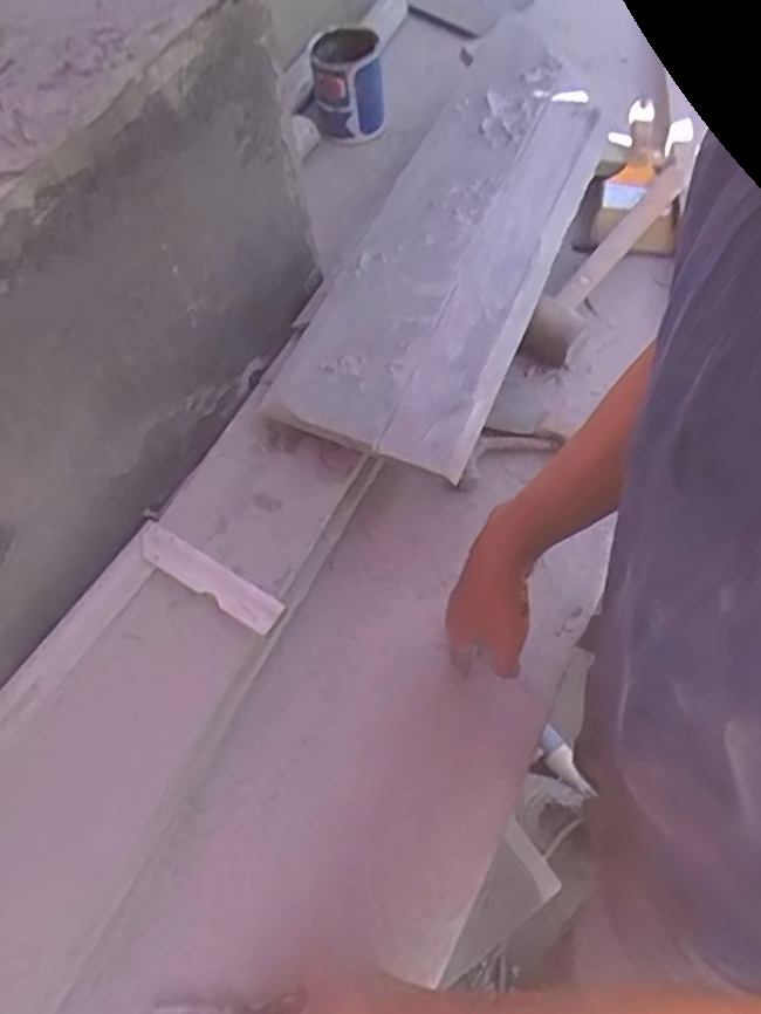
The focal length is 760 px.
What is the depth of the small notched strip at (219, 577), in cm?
69.8
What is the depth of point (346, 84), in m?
1.04
